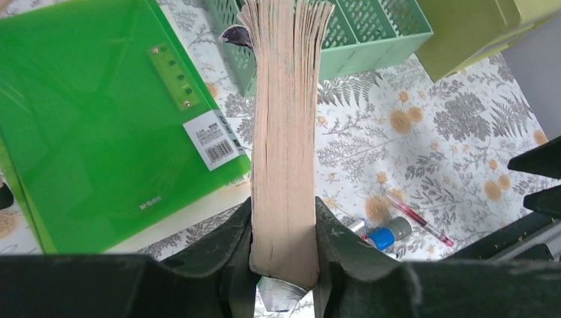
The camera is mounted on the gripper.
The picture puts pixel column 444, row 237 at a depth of 507 millimeters.
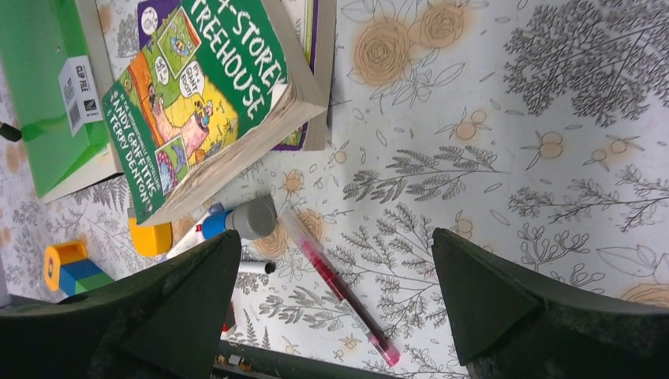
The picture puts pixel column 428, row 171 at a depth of 225 millimeters.
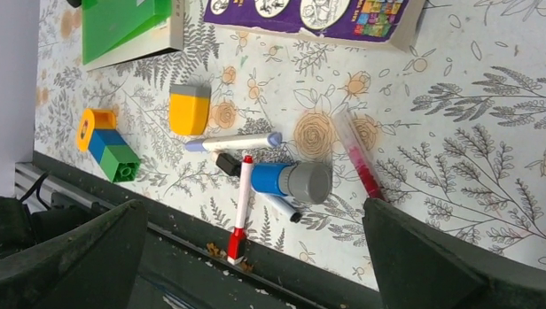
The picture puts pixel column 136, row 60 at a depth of 485 millimeters.
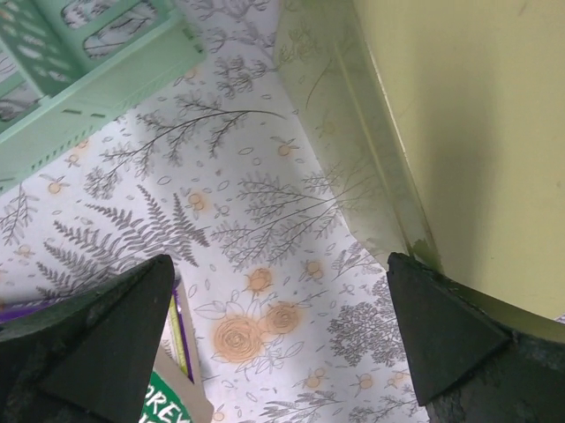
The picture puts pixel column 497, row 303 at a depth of 92 millimeters.
